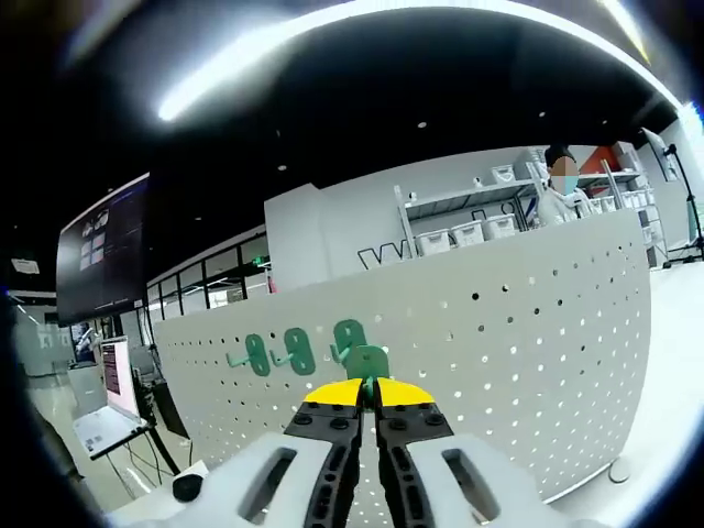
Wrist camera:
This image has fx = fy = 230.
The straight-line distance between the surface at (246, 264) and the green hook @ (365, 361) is 13 ft.
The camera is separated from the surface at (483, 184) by 8 ft.
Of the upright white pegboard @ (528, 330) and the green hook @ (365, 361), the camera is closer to the green hook.
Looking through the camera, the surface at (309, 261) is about 9 ft away.
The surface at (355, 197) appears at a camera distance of 9 ft.
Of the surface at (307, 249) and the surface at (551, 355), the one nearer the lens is the surface at (551, 355).
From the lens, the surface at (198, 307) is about 12 ft away.
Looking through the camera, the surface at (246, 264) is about 12 ft away.
